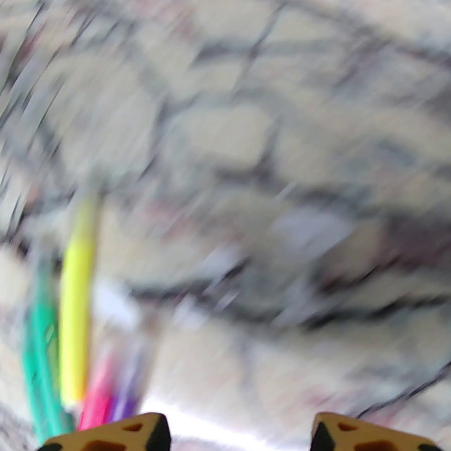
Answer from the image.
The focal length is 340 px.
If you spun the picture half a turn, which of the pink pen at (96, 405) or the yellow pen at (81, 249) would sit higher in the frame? the pink pen
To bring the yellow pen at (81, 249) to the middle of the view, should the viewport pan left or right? left
